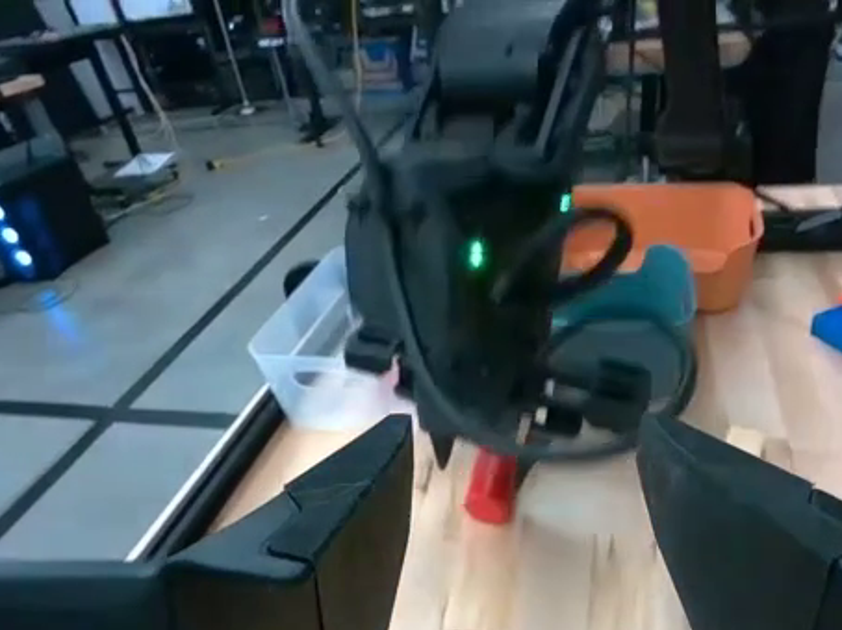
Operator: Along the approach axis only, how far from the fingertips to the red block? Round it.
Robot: 25 cm
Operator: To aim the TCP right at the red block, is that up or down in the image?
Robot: down
